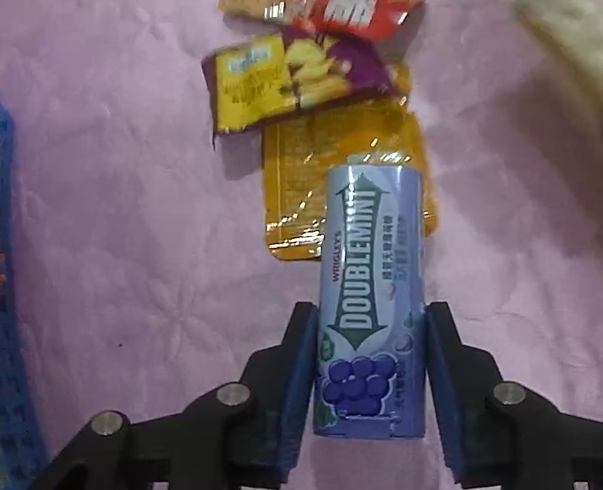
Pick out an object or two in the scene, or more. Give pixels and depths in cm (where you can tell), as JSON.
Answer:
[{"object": "yellow-and-purple pouch", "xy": [291, 73], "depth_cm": 15.8}, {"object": "orange pouch", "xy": [333, 167]}]

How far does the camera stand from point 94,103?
0.590ft

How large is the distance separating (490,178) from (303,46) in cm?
9.4

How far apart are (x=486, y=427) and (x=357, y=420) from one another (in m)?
0.039

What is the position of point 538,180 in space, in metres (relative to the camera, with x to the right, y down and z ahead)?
(0.096, -0.025, 0.154)

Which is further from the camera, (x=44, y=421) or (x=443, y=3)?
(x=443, y=3)

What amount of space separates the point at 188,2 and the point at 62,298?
155mm

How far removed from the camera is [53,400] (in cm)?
14.7

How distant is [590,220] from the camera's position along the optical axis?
14.7cm

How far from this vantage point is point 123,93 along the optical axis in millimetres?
179

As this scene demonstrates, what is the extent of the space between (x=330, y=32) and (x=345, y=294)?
0.115m

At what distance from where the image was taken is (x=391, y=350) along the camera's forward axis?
10.6 cm

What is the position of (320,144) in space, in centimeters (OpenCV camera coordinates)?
(0.7, -3.8, 15.9)

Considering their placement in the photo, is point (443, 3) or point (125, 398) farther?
point (443, 3)

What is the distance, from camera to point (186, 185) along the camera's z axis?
0.165 meters

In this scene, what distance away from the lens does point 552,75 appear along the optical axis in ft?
0.546

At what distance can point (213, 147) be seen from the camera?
0.550ft

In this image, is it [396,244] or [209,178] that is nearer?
[396,244]
